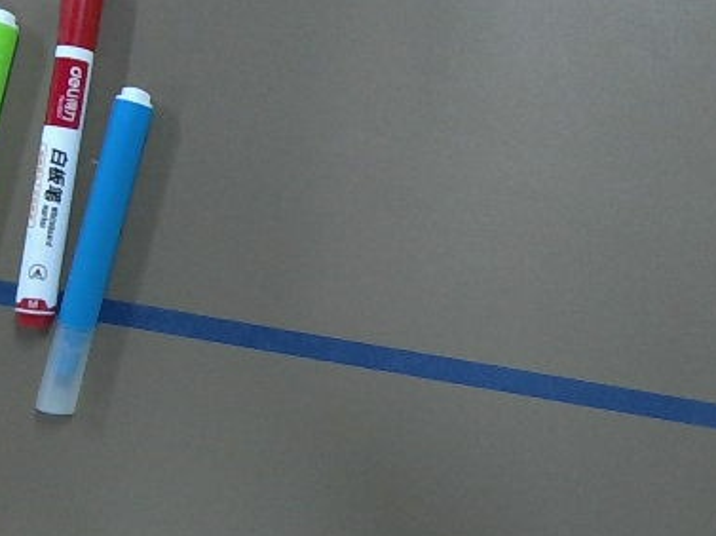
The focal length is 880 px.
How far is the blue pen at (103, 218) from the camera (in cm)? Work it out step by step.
Physical size ≈ 13.4 cm
Edge pixels: (53, 413), (138, 88)
Apparent size = sqrt((138 - 53)^2 + (413 - 88)^2) = 336 px
Distance = focal length * physical size / apparent size = 880 * 13.4 / 336 = 35.1 cm
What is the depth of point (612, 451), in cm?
35.6
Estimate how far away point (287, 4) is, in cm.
36.4
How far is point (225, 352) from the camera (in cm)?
35.9
